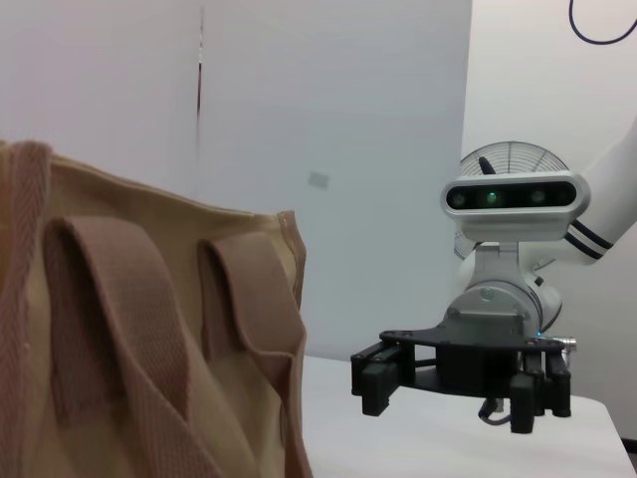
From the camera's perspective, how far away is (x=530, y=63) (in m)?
2.01

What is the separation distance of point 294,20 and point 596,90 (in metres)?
1.40

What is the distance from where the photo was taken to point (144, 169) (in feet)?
2.90

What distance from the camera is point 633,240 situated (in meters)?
1.98

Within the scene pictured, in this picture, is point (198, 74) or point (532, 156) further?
point (532, 156)

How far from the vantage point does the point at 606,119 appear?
6.473 ft

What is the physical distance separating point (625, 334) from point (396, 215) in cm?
145.3

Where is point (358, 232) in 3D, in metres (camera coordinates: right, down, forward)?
(0.073, -0.014, 0.943)

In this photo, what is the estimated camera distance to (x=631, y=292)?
6.544 ft

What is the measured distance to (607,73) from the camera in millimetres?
1959

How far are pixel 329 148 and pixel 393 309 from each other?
0.27 m

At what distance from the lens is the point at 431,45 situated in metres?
0.89

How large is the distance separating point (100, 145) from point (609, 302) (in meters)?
1.79

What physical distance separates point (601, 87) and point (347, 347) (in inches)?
58.64

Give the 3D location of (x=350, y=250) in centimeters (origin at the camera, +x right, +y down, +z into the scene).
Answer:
(6.1, 1.4, 94.8)

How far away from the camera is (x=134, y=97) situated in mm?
845

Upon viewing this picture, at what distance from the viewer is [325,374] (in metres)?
0.88

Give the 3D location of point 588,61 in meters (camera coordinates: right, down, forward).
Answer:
(0.890, -0.581, 1.969)

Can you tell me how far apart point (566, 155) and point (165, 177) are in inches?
59.90

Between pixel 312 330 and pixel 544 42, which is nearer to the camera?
pixel 312 330

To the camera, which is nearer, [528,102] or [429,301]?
[429,301]
